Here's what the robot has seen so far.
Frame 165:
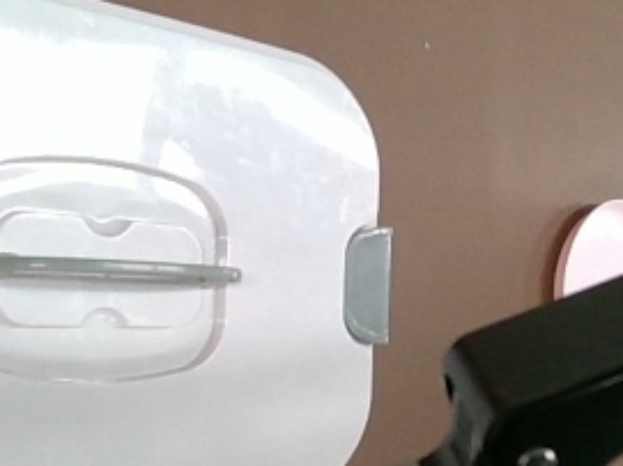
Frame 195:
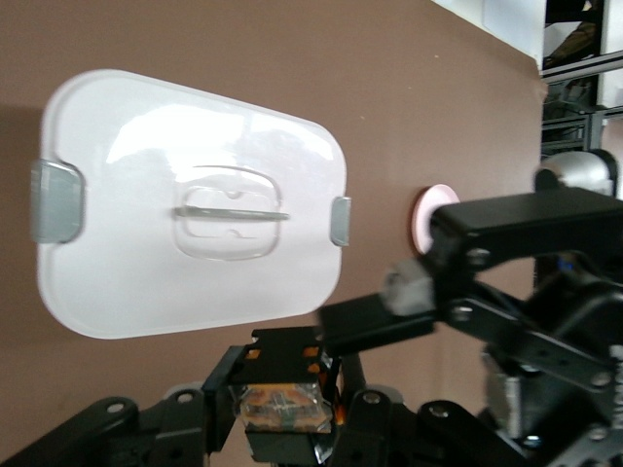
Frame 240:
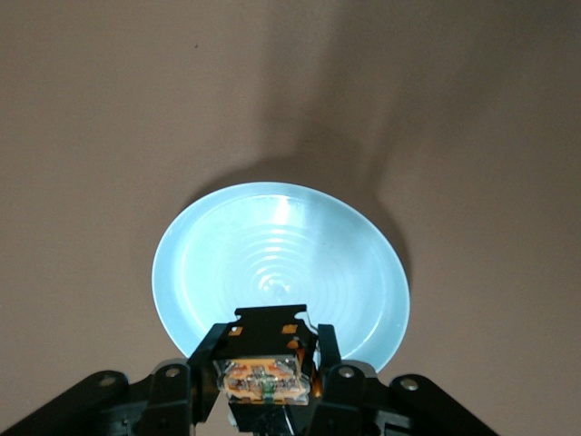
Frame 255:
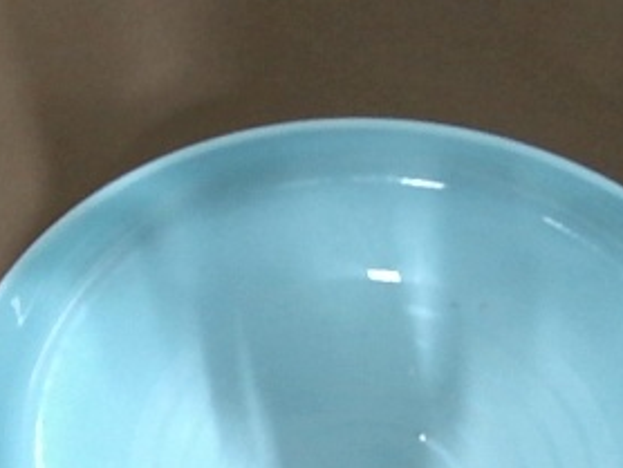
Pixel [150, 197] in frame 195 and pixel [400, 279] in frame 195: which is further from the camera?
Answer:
pixel [150, 197] in frame 195
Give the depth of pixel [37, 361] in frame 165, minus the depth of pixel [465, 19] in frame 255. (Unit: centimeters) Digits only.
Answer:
21.7
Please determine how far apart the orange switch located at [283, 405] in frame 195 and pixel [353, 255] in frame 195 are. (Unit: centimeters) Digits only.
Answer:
61.4
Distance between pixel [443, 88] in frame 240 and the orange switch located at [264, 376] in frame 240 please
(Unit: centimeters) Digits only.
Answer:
18.0
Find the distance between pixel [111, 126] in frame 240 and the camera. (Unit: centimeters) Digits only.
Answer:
23.7
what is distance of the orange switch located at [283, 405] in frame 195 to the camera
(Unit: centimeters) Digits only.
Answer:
12.0
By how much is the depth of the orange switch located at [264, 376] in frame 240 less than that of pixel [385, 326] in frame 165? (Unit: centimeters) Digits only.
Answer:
36.5
